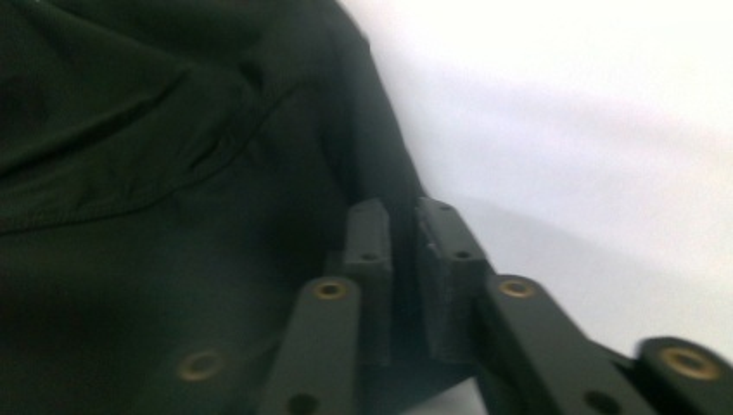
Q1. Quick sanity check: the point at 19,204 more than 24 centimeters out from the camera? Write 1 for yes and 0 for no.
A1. 0

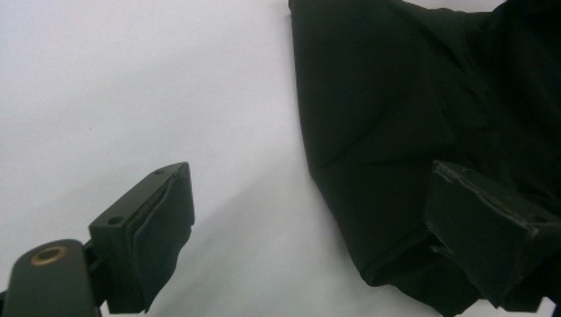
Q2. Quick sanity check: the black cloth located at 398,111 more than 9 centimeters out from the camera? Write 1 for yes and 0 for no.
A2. 1

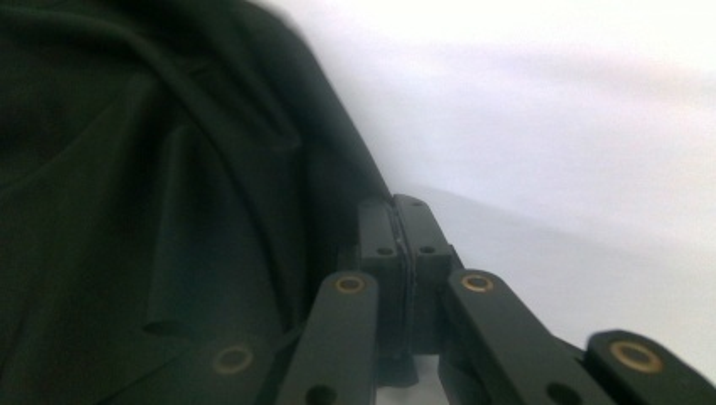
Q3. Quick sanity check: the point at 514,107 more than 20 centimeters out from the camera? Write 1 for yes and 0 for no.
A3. 0

